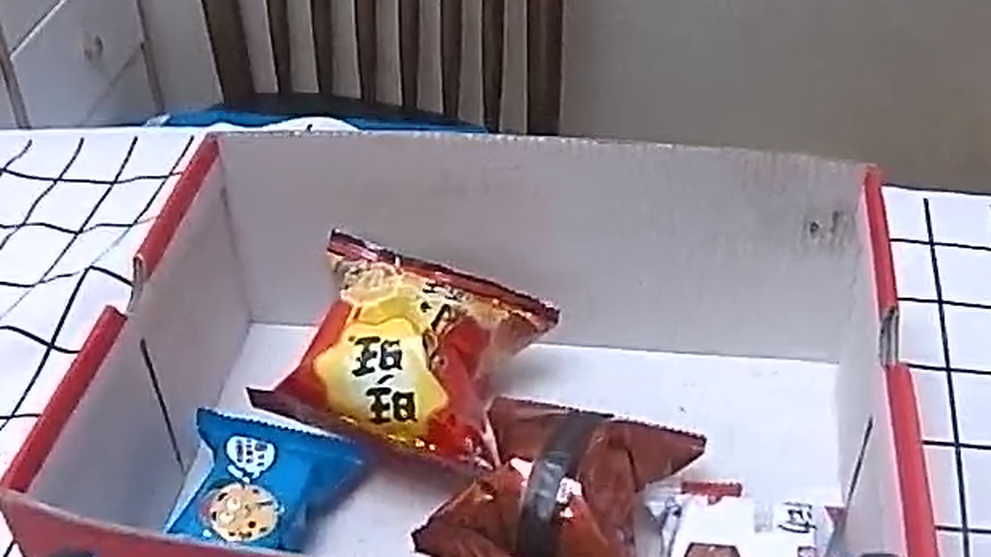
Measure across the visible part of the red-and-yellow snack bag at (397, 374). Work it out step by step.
True size ≈ 7.6 cm
Endpoints: (376, 440), (434, 263)
Apparent size = √((434 − 376)² + (440 − 263)²) = 186 px
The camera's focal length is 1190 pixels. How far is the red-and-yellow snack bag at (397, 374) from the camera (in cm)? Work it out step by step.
Depth = focal length × true size / apparent size = 1190 × 7.6 / 186 = 48.6 cm
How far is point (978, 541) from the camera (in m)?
0.436
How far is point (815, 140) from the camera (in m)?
1.355
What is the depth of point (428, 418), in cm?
45.0
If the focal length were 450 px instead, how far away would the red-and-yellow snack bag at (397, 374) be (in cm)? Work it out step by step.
Depth = focal length × true size / apparent size = 450 × 7.6 / 186 = 18.4 cm
